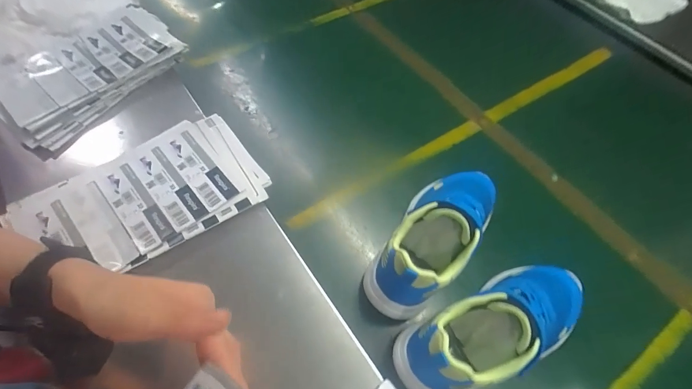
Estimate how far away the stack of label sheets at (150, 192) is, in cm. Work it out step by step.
Edge pixels: (3, 226), (224, 120)
Physical size ≈ 29.6 cm
Size in the image = sqrt((224 - 3)^2 + (226 - 120)^2) = 245 px
Focal length ≈ 340 px
Distance = focal length * physical size / size in the image = 340 * 29.6 / 245 = 41.1 cm
